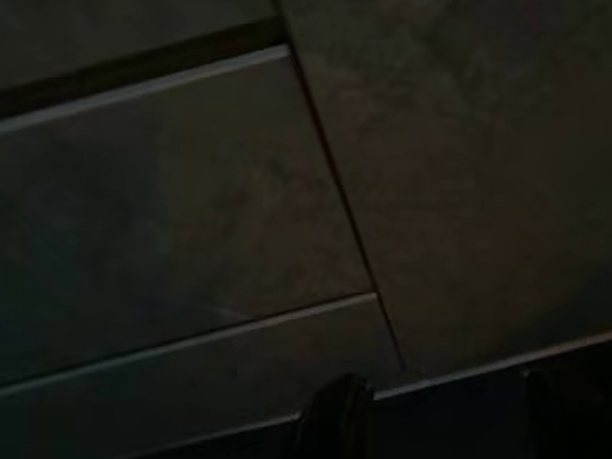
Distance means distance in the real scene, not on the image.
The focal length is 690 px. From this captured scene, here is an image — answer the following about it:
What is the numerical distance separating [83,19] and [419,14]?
0.397ft

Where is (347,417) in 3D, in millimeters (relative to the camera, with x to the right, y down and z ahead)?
(6, 25, 91)

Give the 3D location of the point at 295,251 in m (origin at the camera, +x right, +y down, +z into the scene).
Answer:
(-0.005, 0.013, 0.411)

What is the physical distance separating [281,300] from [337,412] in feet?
1.233

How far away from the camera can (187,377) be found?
57.1 centimetres

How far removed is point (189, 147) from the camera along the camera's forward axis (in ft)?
1.033

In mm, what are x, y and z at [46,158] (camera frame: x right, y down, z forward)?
(-109, -30, 310)

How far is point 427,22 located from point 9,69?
15.6 cm

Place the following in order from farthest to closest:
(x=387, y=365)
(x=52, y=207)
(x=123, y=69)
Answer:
(x=387, y=365)
(x=52, y=207)
(x=123, y=69)

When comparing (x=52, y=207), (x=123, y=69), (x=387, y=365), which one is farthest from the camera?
(x=387, y=365)

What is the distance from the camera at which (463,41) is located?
27.9 centimetres

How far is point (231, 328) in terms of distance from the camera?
0.502m

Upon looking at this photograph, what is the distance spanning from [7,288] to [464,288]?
11.80 inches

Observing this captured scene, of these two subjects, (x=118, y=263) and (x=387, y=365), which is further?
(x=387, y=365)

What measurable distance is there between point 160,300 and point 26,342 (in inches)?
3.82

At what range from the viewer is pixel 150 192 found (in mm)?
341

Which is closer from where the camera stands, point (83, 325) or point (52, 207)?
point (52, 207)

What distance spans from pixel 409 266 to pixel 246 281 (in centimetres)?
10.8

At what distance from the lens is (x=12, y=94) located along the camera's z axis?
0.276m

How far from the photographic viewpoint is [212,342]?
20.13 inches

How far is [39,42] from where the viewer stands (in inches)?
10.10

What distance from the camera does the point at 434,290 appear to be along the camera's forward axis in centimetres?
49.4

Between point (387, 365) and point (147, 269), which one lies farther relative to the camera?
point (387, 365)
